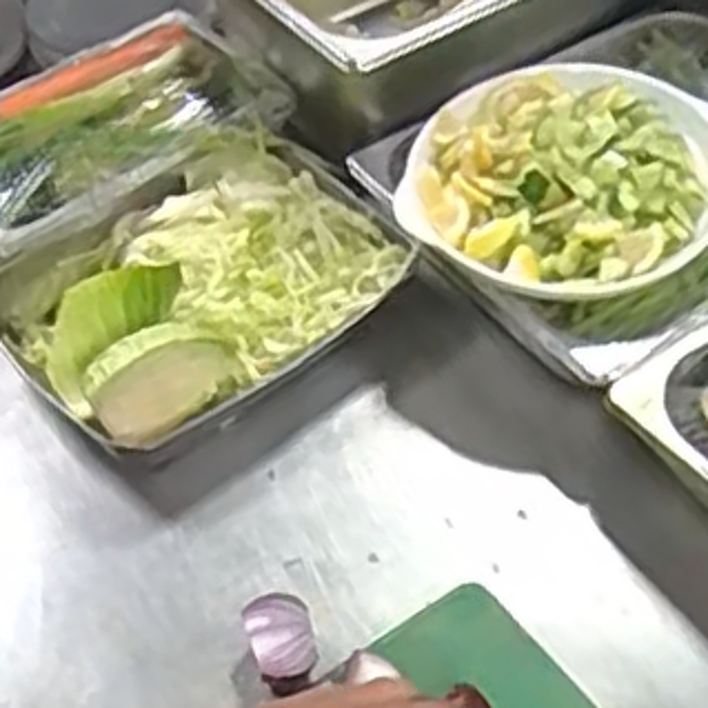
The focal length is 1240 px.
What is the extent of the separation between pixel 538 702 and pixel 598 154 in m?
0.36

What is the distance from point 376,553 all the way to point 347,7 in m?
0.57

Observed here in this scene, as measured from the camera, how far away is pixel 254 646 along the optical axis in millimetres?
654

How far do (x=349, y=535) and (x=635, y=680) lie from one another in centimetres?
17.9

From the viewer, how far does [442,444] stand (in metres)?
0.78

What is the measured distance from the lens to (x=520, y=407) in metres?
0.80

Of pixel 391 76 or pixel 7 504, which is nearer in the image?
pixel 7 504

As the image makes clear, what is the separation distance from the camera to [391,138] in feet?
2.90

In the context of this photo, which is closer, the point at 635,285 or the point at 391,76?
the point at 635,285

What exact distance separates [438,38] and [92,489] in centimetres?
38.1

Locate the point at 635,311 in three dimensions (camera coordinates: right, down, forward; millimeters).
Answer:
(174, -26, 775)

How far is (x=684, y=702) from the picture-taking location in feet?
2.14

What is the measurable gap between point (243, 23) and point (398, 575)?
52.7cm

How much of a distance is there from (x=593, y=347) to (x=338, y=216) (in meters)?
0.21

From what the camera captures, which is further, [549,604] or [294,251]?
[294,251]

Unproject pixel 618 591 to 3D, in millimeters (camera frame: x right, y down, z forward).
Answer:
(149, 134, 701)

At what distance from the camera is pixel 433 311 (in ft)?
2.70

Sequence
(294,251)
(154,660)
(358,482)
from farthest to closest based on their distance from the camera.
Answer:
(294,251), (358,482), (154,660)

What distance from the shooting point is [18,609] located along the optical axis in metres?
0.71

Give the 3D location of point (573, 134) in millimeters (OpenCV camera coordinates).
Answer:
(143, -143, 815)

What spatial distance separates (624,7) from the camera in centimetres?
95.3

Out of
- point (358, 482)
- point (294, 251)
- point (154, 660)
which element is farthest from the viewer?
point (294, 251)

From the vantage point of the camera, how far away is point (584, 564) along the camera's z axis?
0.72 metres
